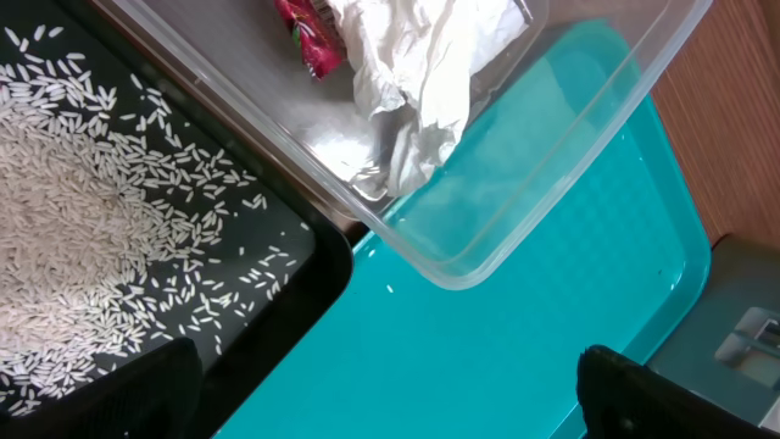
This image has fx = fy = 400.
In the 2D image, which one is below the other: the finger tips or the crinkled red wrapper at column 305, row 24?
The finger tips.
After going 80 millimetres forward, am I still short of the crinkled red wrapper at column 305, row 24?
Yes.
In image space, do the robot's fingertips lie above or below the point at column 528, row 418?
Above.
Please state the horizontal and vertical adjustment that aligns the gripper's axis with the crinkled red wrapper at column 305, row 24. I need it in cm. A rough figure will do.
Left by 3 centimetres / up by 7 centimetres.
